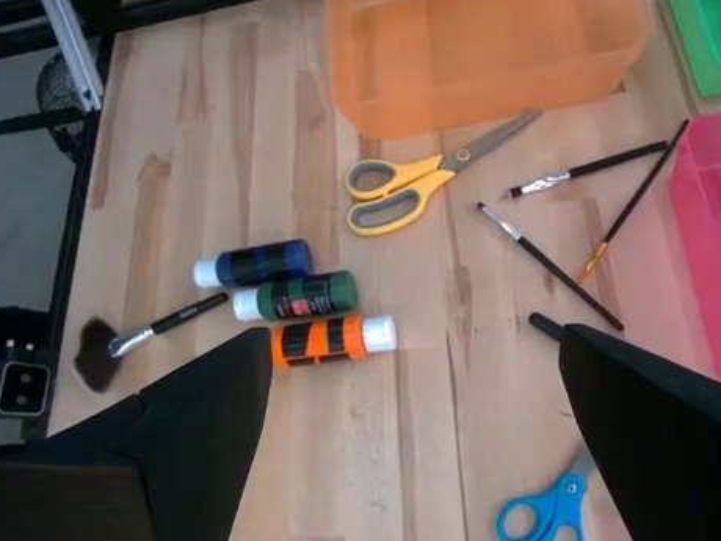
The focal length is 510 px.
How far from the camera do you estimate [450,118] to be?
1.482ft

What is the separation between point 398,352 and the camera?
1.352 feet

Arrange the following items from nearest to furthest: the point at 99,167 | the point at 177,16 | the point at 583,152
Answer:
the point at 583,152 < the point at 99,167 < the point at 177,16

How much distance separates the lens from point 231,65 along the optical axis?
21.97 inches

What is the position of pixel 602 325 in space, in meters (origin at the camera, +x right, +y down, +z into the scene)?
(0.183, 0.041, 0.379)

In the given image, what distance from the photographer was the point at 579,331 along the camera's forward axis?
100mm

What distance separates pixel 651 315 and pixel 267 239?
0.326 meters

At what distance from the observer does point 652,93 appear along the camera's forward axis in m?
0.429

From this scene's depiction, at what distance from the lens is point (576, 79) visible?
40.9 centimetres

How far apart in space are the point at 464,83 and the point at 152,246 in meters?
0.327

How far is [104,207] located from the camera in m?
0.534

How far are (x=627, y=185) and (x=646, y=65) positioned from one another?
0.122 meters

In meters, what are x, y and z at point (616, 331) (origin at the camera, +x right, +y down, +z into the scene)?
(0.192, 0.046, 0.376)

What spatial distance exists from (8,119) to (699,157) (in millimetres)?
2215

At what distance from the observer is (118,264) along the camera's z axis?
0.507m

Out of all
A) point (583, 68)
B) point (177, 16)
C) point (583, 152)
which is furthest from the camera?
point (177, 16)

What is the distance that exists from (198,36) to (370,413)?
461mm

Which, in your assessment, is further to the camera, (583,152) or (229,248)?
(229,248)

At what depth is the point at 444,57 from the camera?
19.41 inches

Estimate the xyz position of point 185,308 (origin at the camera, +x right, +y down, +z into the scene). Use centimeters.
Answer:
(-15.5, 3.3, 46.2)

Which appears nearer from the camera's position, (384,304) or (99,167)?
(384,304)

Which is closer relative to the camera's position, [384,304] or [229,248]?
[384,304]

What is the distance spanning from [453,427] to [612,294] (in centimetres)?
15.8
